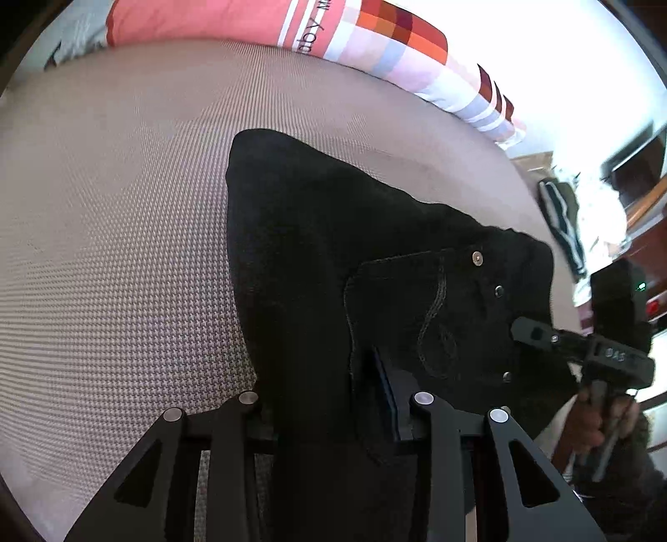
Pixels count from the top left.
Question: When you look at this photo, can you tell me which of the two, the spot at (348,124) or the spot at (314,465), is positioned farther away from the camera that took it?
Answer: The spot at (348,124).

Question: Judging by depth only, is the spot at (450,131) nearer to the viewer than the spot at (347,472)? (Y/N)
Answer: N.

Question: Would the spot at (445,242) be more than 400 millimetres from the camera in this shot? (Y/N)
Answer: N.

